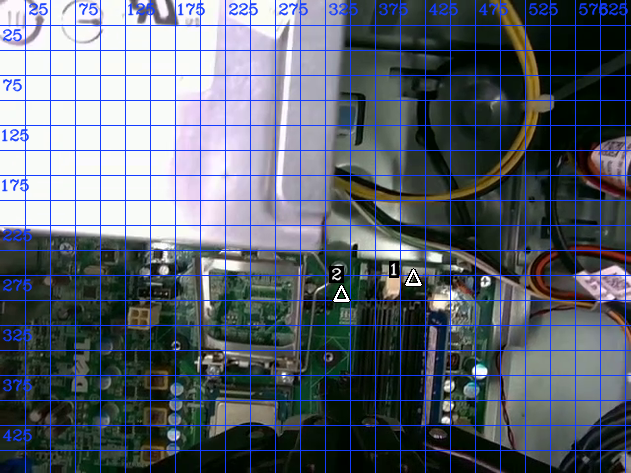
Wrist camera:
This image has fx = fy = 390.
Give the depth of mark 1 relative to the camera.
19.4 centimetres.
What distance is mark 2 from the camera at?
19.5 centimetres.
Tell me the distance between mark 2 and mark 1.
3.7 centimetres.
